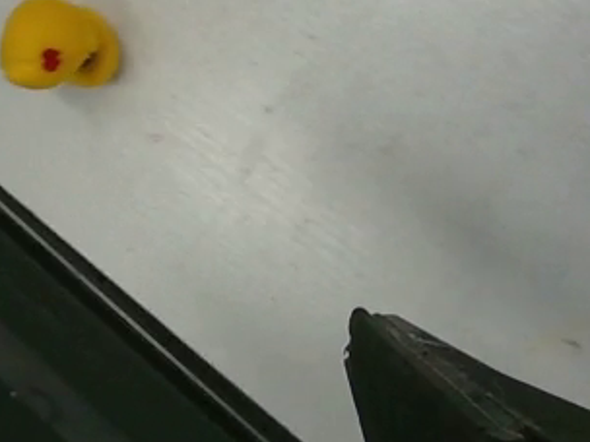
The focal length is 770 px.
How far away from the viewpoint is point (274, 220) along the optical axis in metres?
0.324

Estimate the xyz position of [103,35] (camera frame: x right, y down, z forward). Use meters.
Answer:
(-0.079, -0.077, 0.308)

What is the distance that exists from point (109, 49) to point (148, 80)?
0.022 meters

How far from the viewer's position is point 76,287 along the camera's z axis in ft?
1.140

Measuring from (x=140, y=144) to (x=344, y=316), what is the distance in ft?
0.374

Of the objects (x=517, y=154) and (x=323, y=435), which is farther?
(x=323, y=435)

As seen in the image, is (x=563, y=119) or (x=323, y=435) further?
(x=323, y=435)

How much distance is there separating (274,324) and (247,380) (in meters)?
0.029

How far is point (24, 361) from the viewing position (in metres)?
0.359

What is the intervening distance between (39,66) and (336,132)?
4.73 inches

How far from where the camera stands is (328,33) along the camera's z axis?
0.307 m

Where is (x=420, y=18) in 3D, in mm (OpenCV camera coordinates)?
(47, -77, 300)

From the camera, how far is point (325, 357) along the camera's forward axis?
33.1 cm

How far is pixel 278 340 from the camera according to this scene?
33.4 centimetres

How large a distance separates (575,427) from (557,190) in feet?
0.728

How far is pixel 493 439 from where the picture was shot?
0.305 feet

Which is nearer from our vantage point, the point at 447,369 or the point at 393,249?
the point at 447,369

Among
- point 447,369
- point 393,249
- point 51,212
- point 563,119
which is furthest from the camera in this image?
point 51,212

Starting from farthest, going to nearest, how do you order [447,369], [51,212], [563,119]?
[51,212] > [563,119] > [447,369]

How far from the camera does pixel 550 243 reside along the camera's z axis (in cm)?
30.6

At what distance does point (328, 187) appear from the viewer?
1.043 ft

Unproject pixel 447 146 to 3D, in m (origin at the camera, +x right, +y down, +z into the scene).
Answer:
(0.057, -0.029, 0.306)

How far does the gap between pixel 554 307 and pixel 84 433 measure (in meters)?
0.215
